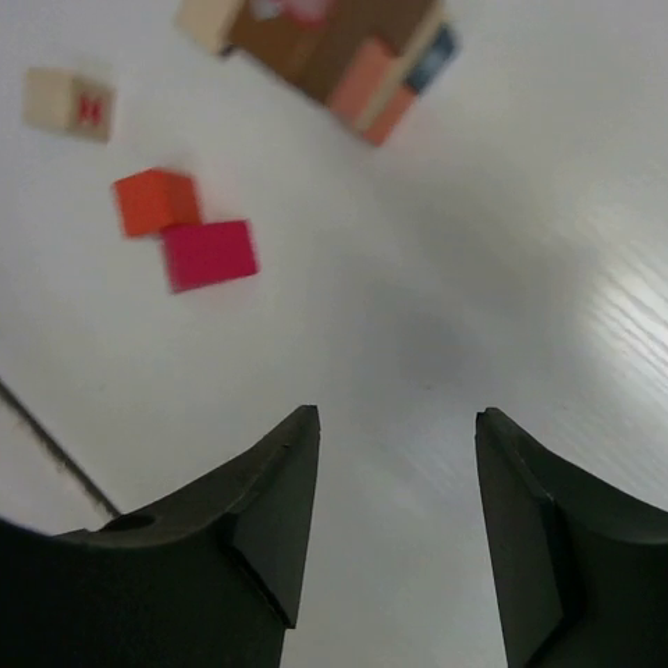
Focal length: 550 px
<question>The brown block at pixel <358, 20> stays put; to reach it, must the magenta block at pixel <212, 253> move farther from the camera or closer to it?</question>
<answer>closer</answer>
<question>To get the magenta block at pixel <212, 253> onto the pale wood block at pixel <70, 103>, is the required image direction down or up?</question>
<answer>up</answer>
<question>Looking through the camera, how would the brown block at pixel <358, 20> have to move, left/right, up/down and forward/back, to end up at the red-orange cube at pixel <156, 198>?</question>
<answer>10.9 centimeters left, then 3.5 centimeters down, then 9.2 centimeters forward</answer>
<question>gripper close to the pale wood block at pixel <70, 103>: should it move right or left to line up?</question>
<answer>left</answer>
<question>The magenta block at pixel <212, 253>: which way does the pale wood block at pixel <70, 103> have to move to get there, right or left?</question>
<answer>right</answer>
